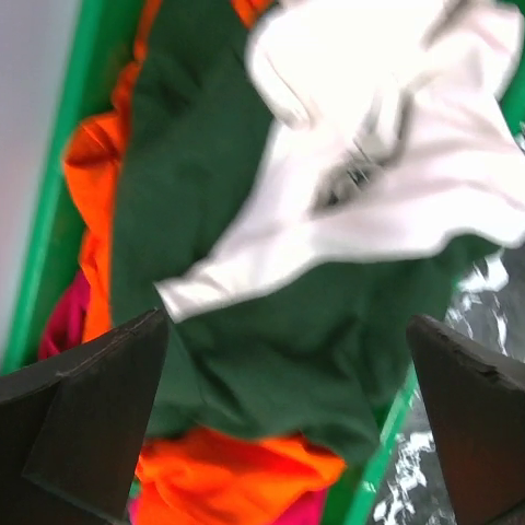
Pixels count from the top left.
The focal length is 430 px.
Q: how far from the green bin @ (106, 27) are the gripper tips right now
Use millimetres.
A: 205 millimeters
